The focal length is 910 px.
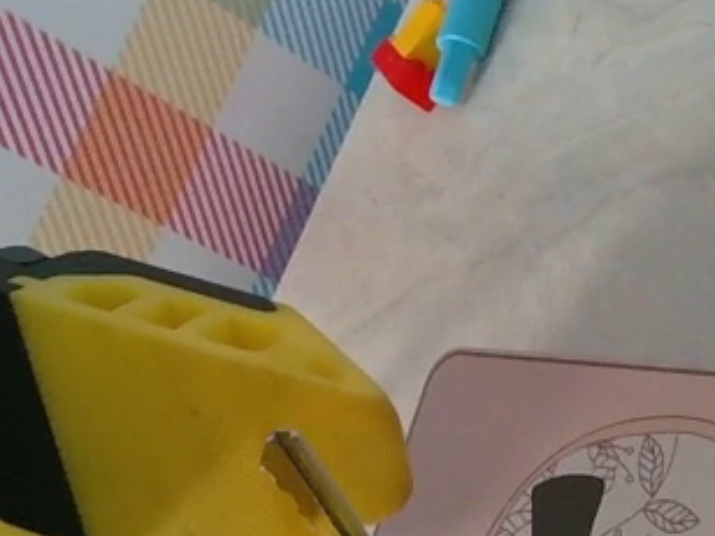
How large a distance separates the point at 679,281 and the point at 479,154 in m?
0.193

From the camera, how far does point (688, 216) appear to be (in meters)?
0.388

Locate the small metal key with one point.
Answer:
[340, 513]

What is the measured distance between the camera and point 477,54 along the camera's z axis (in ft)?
1.886

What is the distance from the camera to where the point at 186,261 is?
73.5 centimetres

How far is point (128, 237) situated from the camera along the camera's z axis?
711 millimetres

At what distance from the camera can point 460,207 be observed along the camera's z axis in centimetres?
53.4

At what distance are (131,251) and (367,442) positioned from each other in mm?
618

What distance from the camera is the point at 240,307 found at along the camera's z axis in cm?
14.5

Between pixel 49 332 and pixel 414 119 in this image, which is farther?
pixel 414 119

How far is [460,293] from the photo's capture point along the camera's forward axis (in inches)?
19.60

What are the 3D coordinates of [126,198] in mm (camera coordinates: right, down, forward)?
(-175, -52, 707)

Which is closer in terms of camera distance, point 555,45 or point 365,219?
point 555,45

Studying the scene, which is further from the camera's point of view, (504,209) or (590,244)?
(504,209)

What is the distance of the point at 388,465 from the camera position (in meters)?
0.122

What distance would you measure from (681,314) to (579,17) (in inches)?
8.77

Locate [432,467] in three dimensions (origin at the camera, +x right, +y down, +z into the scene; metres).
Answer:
(0.027, 0.070, 0.316)

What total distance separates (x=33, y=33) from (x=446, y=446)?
49.3 cm
